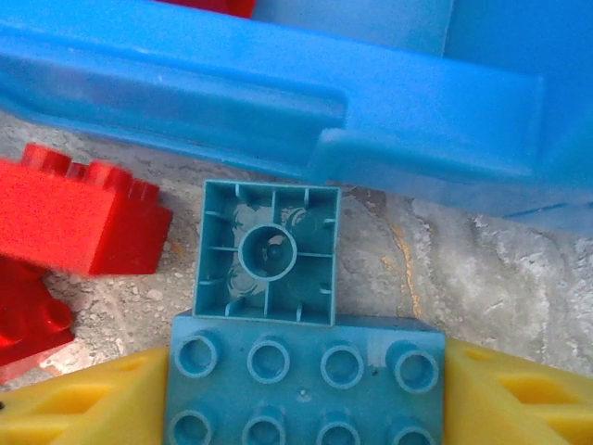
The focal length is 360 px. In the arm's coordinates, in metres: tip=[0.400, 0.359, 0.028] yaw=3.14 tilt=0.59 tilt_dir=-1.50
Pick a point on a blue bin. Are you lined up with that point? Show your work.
Blue bin: at (456, 104)
Spot straight below the gripper: (301, 359)
Offset right in the image ≈ 0.025 m
Offset up in the image ≈ 0.045 m
Image right, in the arm's axes = (cos(yaw), sin(yaw)) = (cos(3.14), sin(3.14)) = (-1.000, 0.002)
Image up, in the arm's axes = (-sin(yaw), cos(yaw)) = (-0.002, -1.000)
Move = offset right · image right + offset up · image up = 0.025 · (-1.000, 0.002) + 0.045 · (-0.002, -1.000) = (-0.025, -0.045) m
New position = tip + move = (0.400, 0.359) + (-0.025, -0.045) = (0.375, 0.314) m
Distance to move = √((-0.025)² + (-0.045)²) = 0.051 m
Lined up (within 0.02 m)? 0.051 ≥ 0.02, so no
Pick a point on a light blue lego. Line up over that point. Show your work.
Light blue lego: at (359, 380)
Spot straight below the gripper: (301, 359)
Offset right in the image ≈ 0.013 m
Offset up in the image ≈ -0.001 m
Image right, in the arm's axes = (cos(yaw), sin(yaw)) = (cos(3.14), sin(3.14)) = (-1.000, 0.002)
Image up, in the arm's axes = (-sin(yaw), cos(yaw)) = (-0.002, -1.000)
Move = offset right · image right + offset up · image up = 0.013 · (-1.000, 0.002) + (-0.001) · (-0.002, -1.000) = (-0.013, 0.001) m
New position = tip + move = (0.400, 0.359) + (-0.013, 0.001) = (0.387, 0.360) m
Distance to move = √((-0.013)² + 0.001²) = 0.013 m
Lined up before moving (within 0.02 m)? 0.013 < 0.02, so yes
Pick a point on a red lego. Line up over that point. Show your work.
Red lego: at (72, 217)
Spot straight below the gripper: (301, 359)
Offset right in the image ≈ -0.047 m
Offset up in the image ≈ 0.035 m
Image right, in the arm's axes = (cos(yaw), sin(yaw)) = (cos(3.14), sin(3.14)) = (-1.000, 0.002)
Image up, in the arm's axes = (-sin(yaw), cos(yaw)) = (-0.002, -1.000)
Move = offset right · image right + offset up · image up = -0.047 · (-1.000, 0.002) + 0.035 · (-0.002, -1.000) = (0.047, -0.035) m
New position = tip + move = (0.400, 0.359) + (0.047, -0.035) = (0.447, 0.324) m
Distance to move = √(0.047² + (-0.035)²) = 0.059 m
Lined up before moving (within 0.02 m)? 0.059 ≥ 0.02, so no
